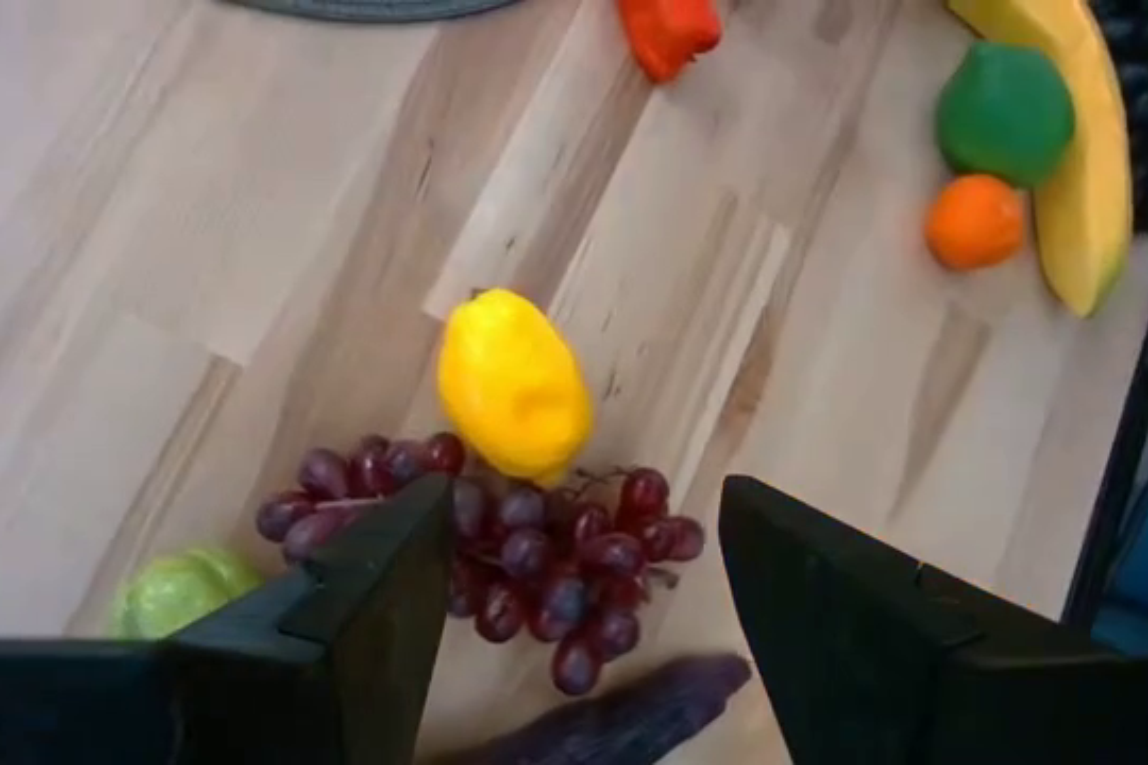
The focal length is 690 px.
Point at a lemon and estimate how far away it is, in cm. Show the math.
Position in the image: (515, 383)
Edge pixels: (449, 315), (574, 457)
Size in the image = √((574 − 449)² + (457 − 315)²) = 189 px
Physical size ≈ 6.4 cm
Distance = focal length × physical size / size in the image = 690 × 6.4 / 189 = 23.4 cm
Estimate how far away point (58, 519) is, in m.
0.22
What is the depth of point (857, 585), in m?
0.07
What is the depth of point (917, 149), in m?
0.34
